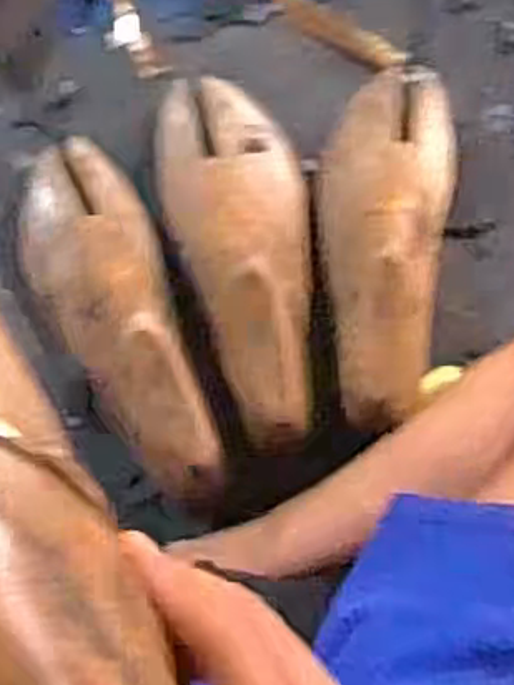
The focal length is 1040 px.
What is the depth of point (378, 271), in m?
0.58
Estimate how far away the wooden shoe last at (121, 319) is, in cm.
62.8
